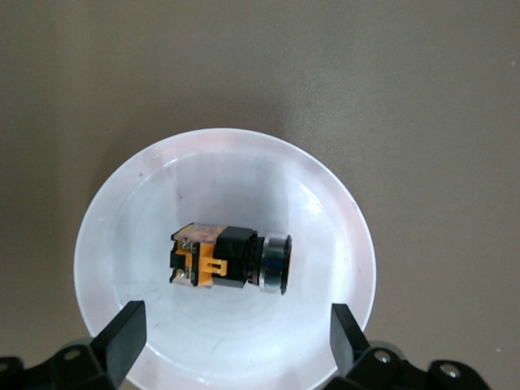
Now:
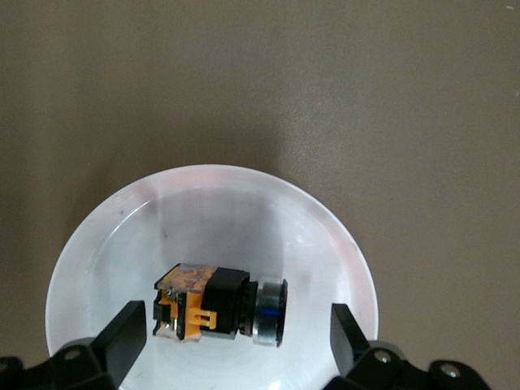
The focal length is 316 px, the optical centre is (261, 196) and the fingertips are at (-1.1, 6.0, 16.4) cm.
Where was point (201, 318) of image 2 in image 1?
[212, 267]
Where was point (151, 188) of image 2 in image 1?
[167, 152]
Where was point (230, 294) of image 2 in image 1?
[239, 245]
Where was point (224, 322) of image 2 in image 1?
[234, 270]
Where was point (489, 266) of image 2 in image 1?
[484, 229]
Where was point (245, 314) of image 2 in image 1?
[253, 263]
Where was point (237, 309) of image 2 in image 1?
[245, 260]
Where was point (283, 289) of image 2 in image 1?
[287, 243]
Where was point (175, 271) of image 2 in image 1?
[189, 227]
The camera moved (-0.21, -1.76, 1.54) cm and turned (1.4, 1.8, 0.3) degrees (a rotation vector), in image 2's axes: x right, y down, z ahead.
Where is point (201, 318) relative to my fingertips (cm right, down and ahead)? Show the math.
In image 1: (212, 267)
Lens distortion: small
With the camera's turn undone = (212, 267) rotated by (-1.4, -1.8, -0.3) degrees = (202, 276)
Parallax in y = 276 - 318 = -42 px
Pixels from centre = 276 - 196 = 80 px
Depth = (focal length * move down - pixels from centre * move ahead) / parallax = (316 * (-1.76) - 80 * 1.54) / (-42) = (-556.16 - 123.2) / (-42) = -679.36 / (-42) = 16.2 cm
Right of the camera = (x - centre x) * depth / focal length = (201 - 261) * 16.2 / 316 = -3.1 cm
Down from the camera = (y - centre y) * depth / focal length = (318 - 196) * 16.2 / 316 = 6.3 cm
From the fingertips = (right, down, depth) - fingertips = (-3.1, 6.3, 16.2) - (-1.1, 6.0, 16.4) = (-2.0, 0.3, -0.2) cm
Would closing now pinch that exact spot? maybe
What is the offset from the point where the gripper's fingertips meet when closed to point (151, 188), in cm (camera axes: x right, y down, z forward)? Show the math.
In image 1: (167, 152)
Lens distortion: small
With the camera's turn undone = (167, 152) rotated by (-1.4, -1.8, -0.3) degrees = (156, 160)
Parallax in y = 160 - 188 = -28 px
Pixels from centre = 160 - 196 = -36 px
Depth = (focal length * move down - pixels from centre * move ahead) / parallax = (316 * (-1.76) - (-36) * 1.54) / (-28) = (-556.16 - (-55.44)) / (-28) = -500.72 / (-28) = 17.9 cm
Right of the camera = (x - centre x) * depth / focal length = (151 - 261) * 17.9 / 316 = -6.2 cm
Down from the camera = (y - centre y) * depth / focal length = (188 - 196) * 17.9 / 316 = -0.5 cm
From the fingertips = (right, down, depth) - fingertips = (-6.2, -0.5, 17.9) - (-1.1, 6.0, 16.4) = (-5.1, -6.5, 1.5) cm
Would closing now pinch that exact spot? no
